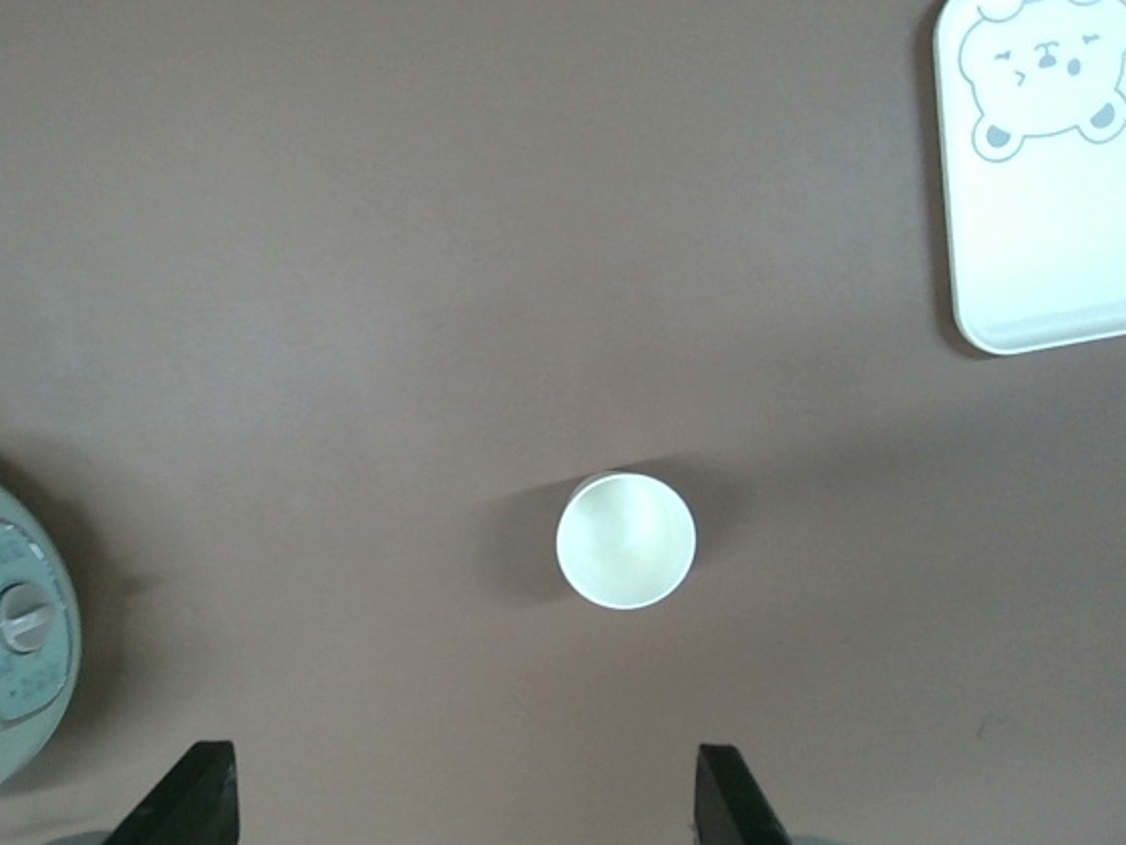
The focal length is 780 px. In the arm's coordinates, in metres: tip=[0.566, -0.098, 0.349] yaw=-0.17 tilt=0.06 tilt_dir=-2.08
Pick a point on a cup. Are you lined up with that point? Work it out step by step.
Cup: pixel (626, 532)
Where the gripper would land: (509, 510)
Gap right in the image ≈ 0.077 m
Gap up in the image ≈ -0.014 m
Image right, in the arm's axes = (cos(yaw), sin(yaw)) = (cos(-0.17), sin(-0.17)) = (0.986, -0.169)
Image up, in the arm's axes = (-sin(yaw), cos(yaw)) = (0.169, 0.986)
Move = gap right * image right + gap up * image up = 0.077 * (0.986, -0.169) + (-0.014) * (0.169, 0.986) = (0.074, -0.027) m
Goal = tip + move = (0.566, -0.098) + (0.074, -0.027) = (0.640, -0.125) m
Distance to move = sqrt(0.074^2 + (-0.027)^2) = 0.079 m
Lined up (within 0.02 m)? 0.079 >= 0.02, so no
